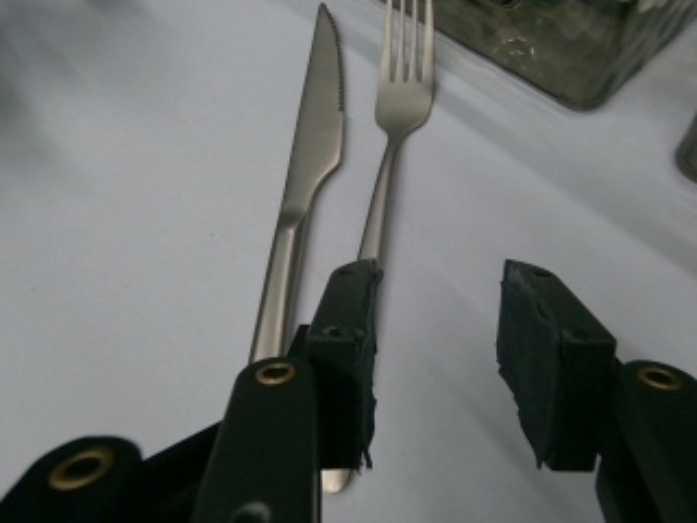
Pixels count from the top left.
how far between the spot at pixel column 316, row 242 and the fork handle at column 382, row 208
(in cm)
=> 2.7cm.
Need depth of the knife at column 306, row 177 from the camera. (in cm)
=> 18.9cm.
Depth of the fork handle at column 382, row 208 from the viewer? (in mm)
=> 175mm.
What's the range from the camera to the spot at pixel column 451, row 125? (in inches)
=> 7.3in.
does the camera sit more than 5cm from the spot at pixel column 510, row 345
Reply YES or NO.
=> YES.
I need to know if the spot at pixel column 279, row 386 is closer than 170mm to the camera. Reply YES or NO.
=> YES.
